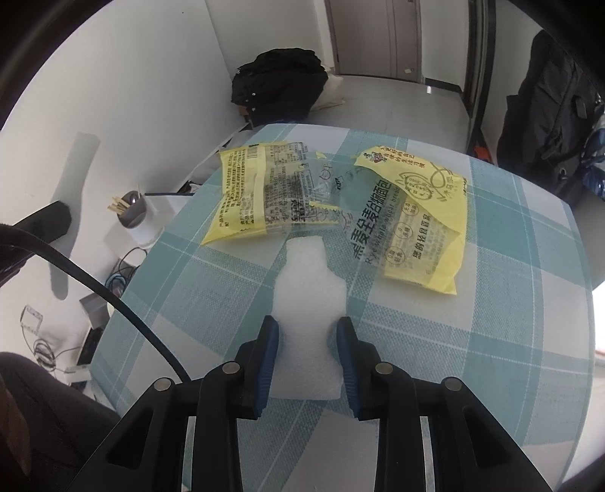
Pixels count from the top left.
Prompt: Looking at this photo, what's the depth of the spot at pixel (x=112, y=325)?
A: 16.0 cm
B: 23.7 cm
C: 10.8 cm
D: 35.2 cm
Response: A

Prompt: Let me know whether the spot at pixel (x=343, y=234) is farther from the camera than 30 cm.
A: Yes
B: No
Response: B

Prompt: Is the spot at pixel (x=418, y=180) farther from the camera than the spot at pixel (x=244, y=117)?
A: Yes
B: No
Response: B

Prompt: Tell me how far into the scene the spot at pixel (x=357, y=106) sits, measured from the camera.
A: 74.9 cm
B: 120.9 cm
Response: B

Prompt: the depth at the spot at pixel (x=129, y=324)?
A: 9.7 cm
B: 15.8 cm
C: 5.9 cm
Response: B

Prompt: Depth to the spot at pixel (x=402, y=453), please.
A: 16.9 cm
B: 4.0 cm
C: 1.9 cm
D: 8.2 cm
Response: B

